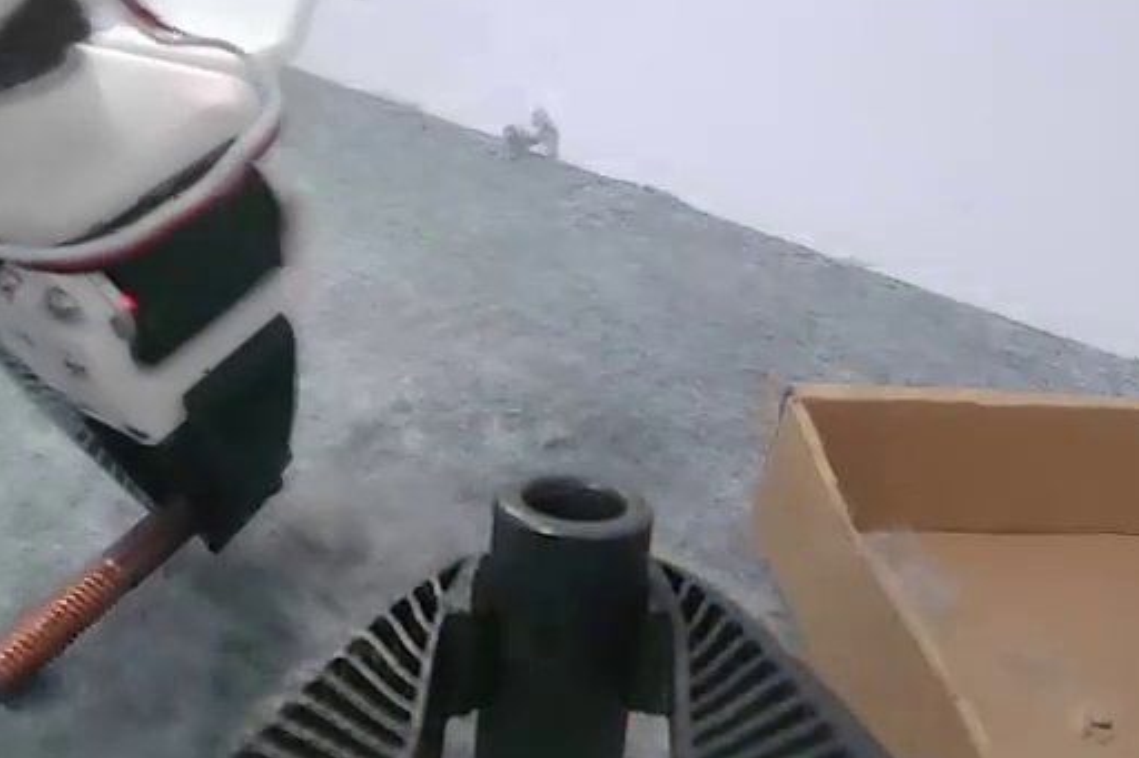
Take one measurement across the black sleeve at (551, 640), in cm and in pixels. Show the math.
True size: about 2.0 cm
Edges: (476, 631), (650, 653)
Apparent size = sqrt((650 - 476)^2 + (653 - 631)^2) = 175 px
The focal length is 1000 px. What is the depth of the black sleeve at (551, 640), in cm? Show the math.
Distance = focal length * true size / apparent size = 1000 * 2.0 / 175 = 11.4 cm
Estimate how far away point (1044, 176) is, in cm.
37.8
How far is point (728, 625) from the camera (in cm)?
10.9
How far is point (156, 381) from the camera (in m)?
0.144
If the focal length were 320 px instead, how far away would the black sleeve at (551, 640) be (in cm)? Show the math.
Distance = focal length * true size / apparent size = 320 * 2.0 / 175 = 3.7 cm
